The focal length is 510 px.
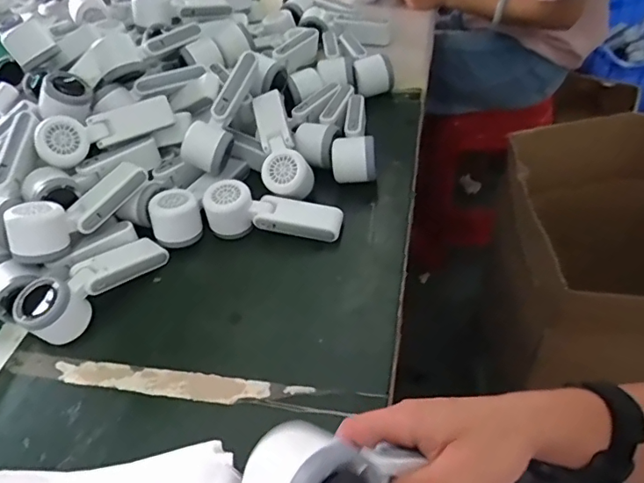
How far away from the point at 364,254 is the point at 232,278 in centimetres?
15.7

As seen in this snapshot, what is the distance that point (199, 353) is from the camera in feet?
1.782

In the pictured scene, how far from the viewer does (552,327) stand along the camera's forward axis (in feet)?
2.511

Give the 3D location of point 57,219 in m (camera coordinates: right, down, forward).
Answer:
(-0.287, -0.024, 0.550)

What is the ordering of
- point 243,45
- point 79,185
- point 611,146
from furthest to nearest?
point 611,146
point 243,45
point 79,185

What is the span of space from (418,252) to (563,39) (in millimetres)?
769

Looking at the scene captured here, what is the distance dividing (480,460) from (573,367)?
752mm

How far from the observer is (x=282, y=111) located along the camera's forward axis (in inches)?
26.34

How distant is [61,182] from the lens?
595mm

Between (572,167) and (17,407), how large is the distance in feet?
3.368

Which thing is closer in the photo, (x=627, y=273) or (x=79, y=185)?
(x=79, y=185)

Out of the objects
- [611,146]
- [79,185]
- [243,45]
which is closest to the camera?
[79,185]

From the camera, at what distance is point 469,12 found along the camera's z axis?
1.034m

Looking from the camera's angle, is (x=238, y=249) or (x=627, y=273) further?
(x=627, y=273)

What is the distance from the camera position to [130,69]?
0.705 meters

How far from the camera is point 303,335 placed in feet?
1.803

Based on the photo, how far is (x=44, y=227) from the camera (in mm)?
542

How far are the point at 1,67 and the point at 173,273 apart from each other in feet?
1.486

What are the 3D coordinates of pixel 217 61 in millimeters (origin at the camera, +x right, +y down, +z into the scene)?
(-157, -269, 760)

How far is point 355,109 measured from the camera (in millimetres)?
712

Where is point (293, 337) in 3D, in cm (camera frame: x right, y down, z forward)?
(-3.1, 10.4, 55.0)

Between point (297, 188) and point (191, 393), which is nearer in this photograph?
point (191, 393)

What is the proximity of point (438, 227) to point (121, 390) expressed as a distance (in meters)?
1.125
